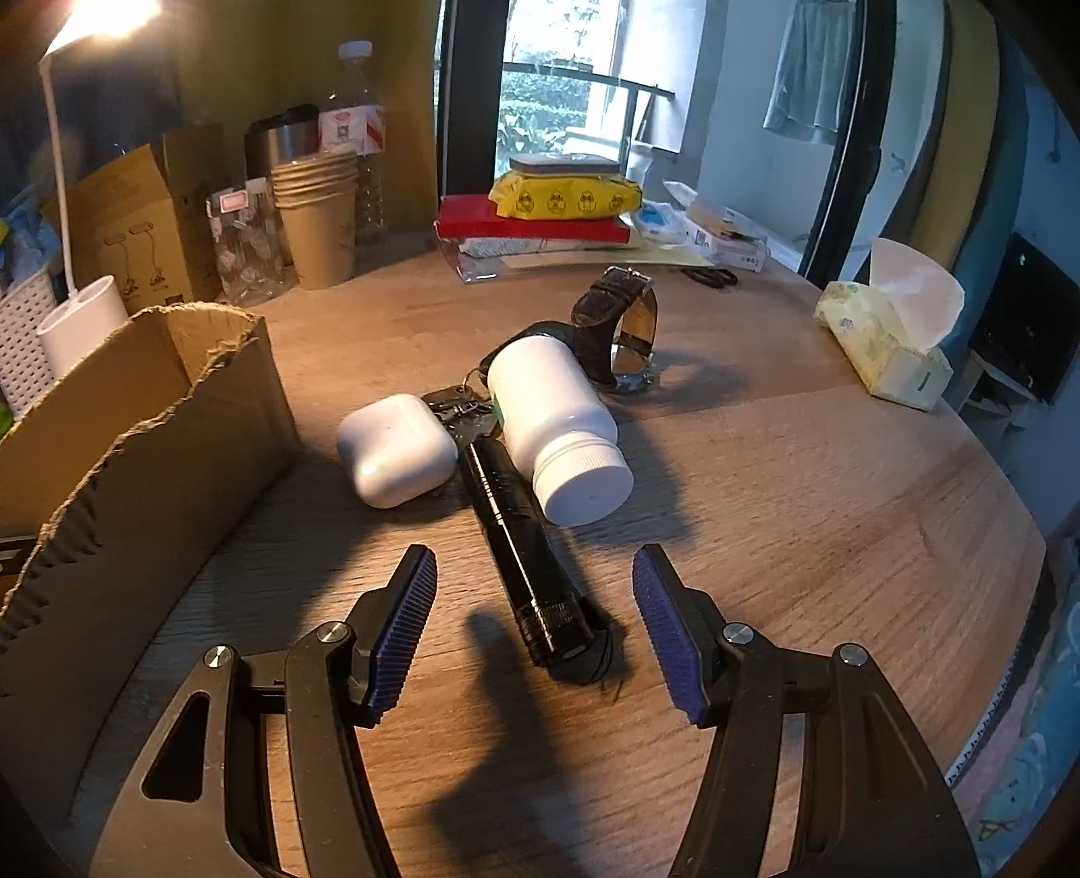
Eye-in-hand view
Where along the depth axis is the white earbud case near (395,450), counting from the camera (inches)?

6.0 in.

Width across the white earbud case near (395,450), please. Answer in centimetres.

Around 4.3 cm, I'd say.

